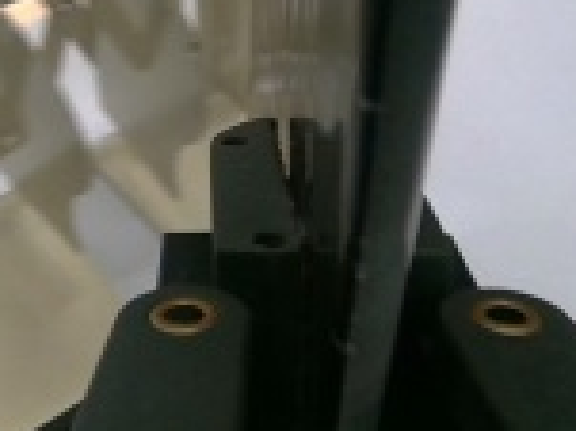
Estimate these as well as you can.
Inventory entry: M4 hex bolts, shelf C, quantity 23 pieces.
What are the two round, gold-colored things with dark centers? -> They are brass-colored metal rings set around holes in the dark parts.
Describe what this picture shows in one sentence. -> A blurry close-up shows dark mechanical parts with two brass-colored rings, a clear panel with a dark edge rising through the middle, and a pale background.
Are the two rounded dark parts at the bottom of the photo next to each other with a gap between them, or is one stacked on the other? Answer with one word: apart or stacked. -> Apart.
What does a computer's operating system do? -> It manages the computer's hardware and lets other programs run on it.
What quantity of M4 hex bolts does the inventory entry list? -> The entry lists 23 pieces.
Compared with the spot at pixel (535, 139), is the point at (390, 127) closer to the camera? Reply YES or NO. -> YES
